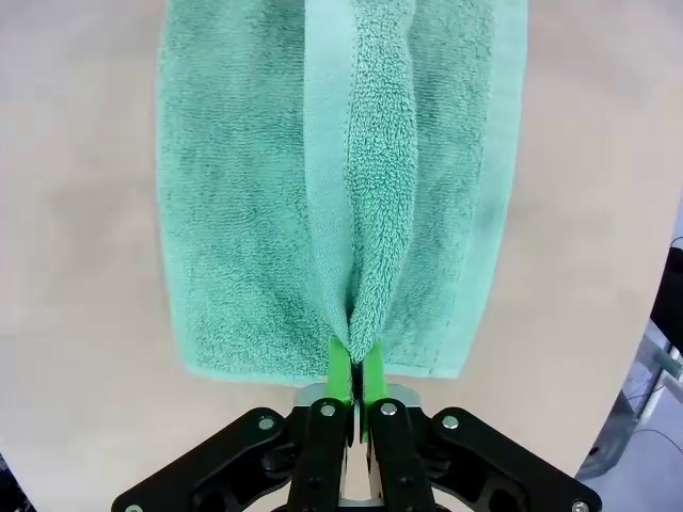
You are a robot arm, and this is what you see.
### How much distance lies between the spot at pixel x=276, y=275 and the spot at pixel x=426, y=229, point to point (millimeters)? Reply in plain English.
I get 73 mm.

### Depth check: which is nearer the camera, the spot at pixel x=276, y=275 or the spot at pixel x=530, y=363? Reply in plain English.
Looks like the spot at pixel x=276, y=275.

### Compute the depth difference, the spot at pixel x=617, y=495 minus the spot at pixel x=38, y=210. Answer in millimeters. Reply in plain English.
Estimated 1312 mm.

